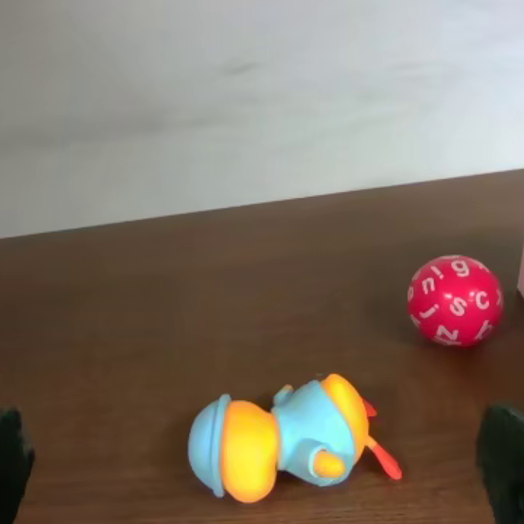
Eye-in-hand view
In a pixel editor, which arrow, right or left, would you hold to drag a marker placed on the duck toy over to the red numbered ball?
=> right
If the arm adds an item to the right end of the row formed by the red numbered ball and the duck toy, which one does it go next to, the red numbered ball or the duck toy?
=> the red numbered ball
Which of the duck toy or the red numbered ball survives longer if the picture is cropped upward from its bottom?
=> the red numbered ball
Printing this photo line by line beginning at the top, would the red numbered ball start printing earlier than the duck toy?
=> yes
